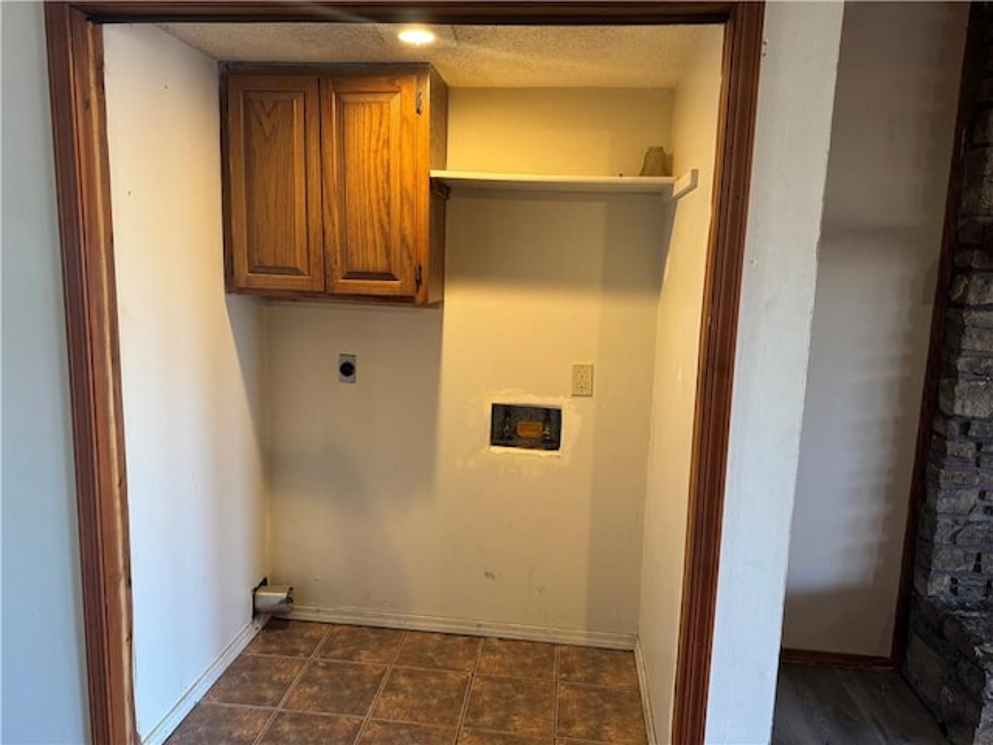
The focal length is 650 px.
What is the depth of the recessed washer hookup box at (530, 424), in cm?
264.1
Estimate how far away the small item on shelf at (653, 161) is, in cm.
227.7
